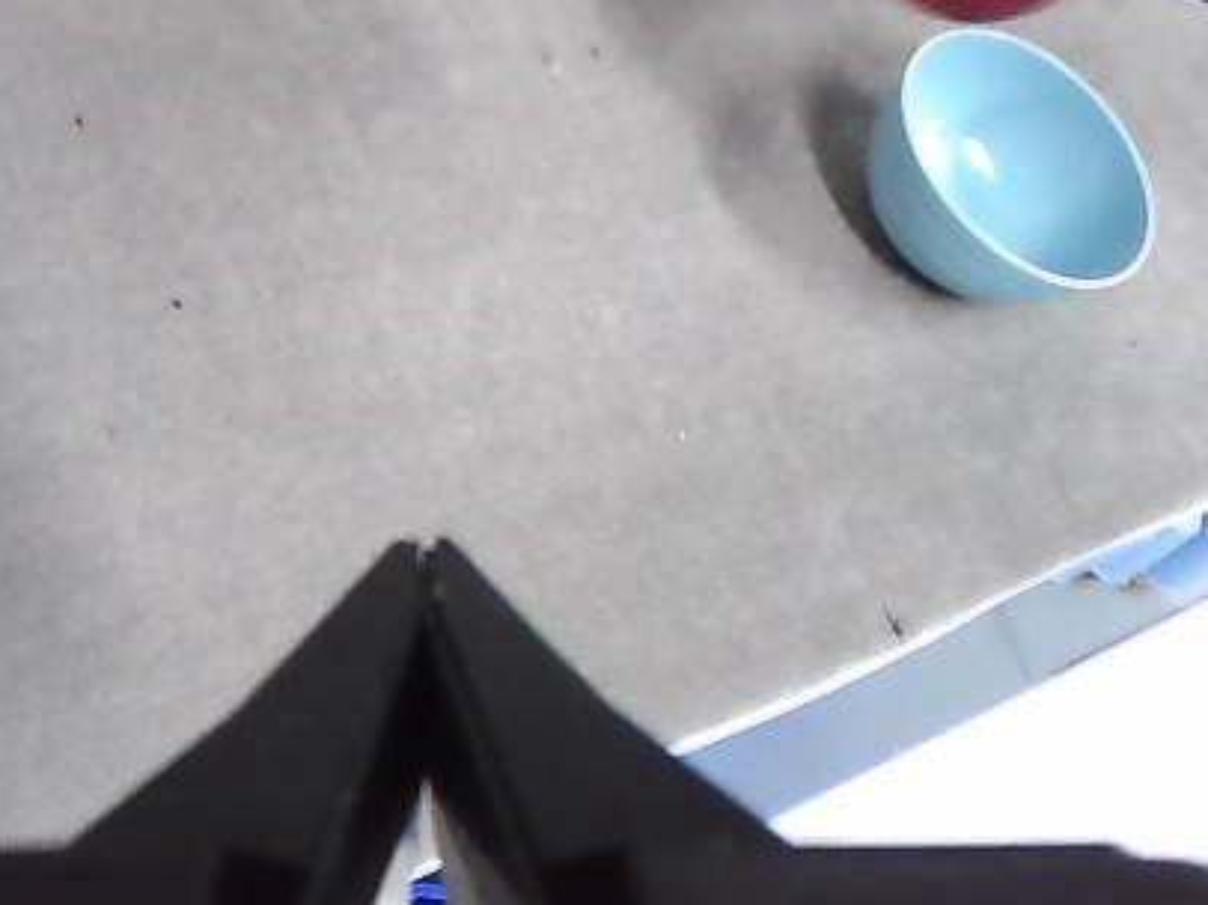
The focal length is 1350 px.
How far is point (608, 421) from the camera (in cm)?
47.4
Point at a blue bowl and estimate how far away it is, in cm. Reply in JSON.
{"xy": [1010, 189], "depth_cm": 59.1}
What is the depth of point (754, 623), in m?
0.46
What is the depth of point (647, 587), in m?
0.45
